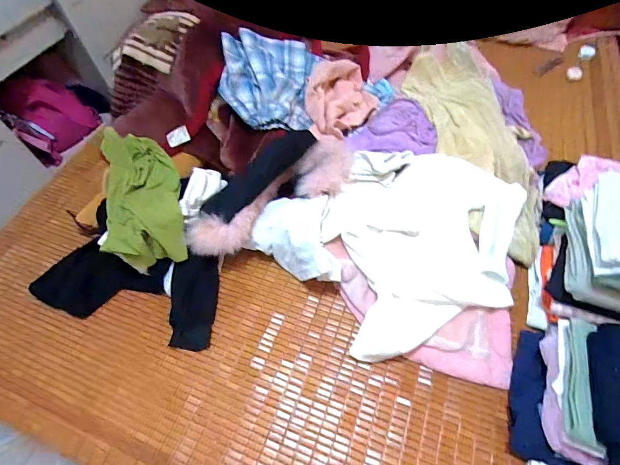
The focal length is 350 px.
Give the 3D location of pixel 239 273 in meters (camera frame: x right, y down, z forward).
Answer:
(-0.187, 0.109, 0.937)

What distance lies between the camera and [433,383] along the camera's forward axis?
77.5 cm

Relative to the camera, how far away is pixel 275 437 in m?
0.721

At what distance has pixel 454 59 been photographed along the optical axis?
124.9 cm

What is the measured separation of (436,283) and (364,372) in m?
0.263

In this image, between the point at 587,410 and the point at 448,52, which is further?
the point at 448,52

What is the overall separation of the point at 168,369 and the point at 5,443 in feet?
3.222

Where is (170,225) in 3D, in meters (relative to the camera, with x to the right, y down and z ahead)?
(-0.353, -0.017, 0.900)

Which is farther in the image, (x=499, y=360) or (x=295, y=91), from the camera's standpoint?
(x=295, y=91)

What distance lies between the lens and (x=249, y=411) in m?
0.746

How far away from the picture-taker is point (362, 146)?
1.103 meters

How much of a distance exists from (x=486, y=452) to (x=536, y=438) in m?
0.099

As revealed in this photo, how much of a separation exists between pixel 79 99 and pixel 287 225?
1861 millimetres

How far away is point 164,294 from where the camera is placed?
3.027 feet

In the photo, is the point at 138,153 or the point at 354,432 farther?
the point at 138,153

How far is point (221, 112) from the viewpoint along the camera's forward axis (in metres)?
1.104

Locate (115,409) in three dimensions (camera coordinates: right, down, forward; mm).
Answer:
(-431, 392, 786)

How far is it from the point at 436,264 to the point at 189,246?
60.6 centimetres

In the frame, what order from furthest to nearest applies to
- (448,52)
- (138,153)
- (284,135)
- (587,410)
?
(448,52) > (284,135) > (138,153) > (587,410)

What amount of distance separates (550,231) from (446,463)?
61.3 cm

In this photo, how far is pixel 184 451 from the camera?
0.713 metres

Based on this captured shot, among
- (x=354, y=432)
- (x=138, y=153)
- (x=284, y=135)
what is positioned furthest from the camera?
(x=284, y=135)

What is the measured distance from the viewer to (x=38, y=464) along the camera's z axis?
118.6cm
